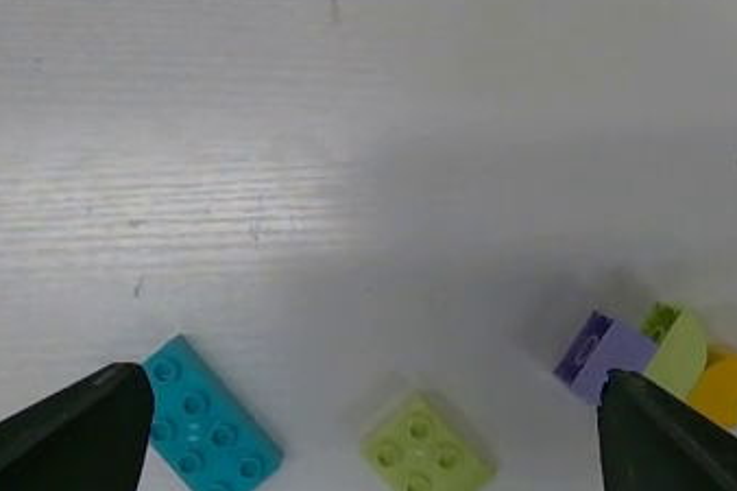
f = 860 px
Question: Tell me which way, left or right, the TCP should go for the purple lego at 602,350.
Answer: right

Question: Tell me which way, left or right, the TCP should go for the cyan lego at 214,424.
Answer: left

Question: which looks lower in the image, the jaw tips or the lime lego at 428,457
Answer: The lime lego at 428,457.

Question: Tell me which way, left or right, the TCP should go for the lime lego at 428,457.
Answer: right

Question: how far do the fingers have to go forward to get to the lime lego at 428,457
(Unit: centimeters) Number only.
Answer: 7

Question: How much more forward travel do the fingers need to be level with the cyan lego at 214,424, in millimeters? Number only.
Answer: 82

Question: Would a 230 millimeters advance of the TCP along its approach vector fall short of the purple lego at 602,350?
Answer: No.

